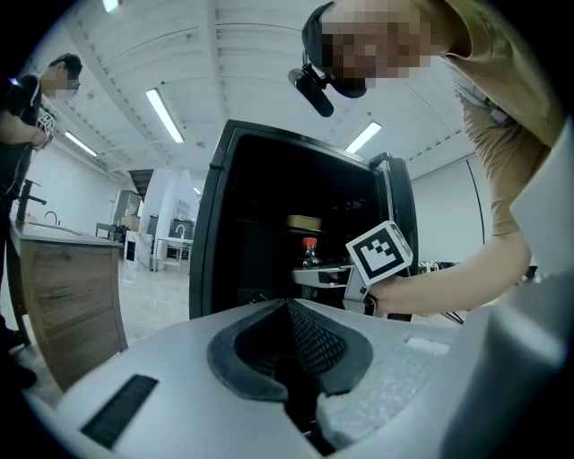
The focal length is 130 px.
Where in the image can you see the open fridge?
[243, 216]

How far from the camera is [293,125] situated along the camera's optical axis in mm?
1956

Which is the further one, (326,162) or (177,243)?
(177,243)

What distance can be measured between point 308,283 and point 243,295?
0.296m

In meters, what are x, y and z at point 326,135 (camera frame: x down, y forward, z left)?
(-1.720, 2.109, -0.751)

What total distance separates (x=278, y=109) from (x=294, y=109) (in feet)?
0.817

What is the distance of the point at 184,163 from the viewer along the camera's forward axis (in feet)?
9.406

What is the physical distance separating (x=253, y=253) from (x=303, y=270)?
0.252 metres

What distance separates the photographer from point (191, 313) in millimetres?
156

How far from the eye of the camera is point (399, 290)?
16.0 centimetres

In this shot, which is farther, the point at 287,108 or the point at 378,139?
the point at 378,139

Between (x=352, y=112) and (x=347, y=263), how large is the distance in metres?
2.412

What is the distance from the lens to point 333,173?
290mm

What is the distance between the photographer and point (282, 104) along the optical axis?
61.89 inches

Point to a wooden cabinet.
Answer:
(63, 288)

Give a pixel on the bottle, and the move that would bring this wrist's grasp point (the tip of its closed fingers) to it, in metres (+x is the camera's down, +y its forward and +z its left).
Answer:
(309, 254), offset (-0.002, 0.171, -0.044)

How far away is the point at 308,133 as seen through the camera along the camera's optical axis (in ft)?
6.897

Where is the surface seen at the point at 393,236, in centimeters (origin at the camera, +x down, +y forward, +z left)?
(0.8, 14.5, -13.7)

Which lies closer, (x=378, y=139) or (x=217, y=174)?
(x=217, y=174)

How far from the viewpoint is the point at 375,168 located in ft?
0.921
